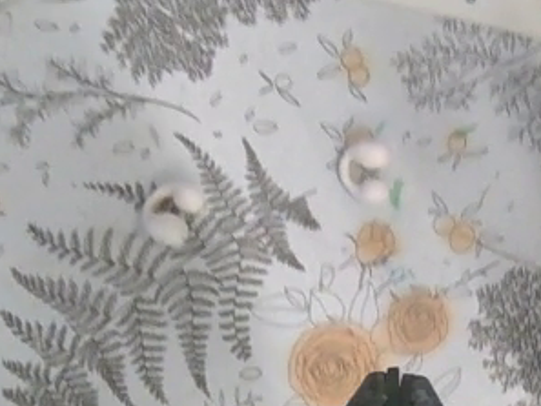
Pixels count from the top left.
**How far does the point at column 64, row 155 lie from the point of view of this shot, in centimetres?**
35.0 centimetres

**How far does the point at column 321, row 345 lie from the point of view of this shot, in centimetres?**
33.7 centimetres

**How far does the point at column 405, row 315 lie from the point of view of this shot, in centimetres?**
33.7 centimetres

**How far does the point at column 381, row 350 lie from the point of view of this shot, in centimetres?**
33.6 centimetres

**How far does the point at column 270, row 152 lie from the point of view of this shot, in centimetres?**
34.6 centimetres

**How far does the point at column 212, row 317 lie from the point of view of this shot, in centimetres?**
34.0 centimetres

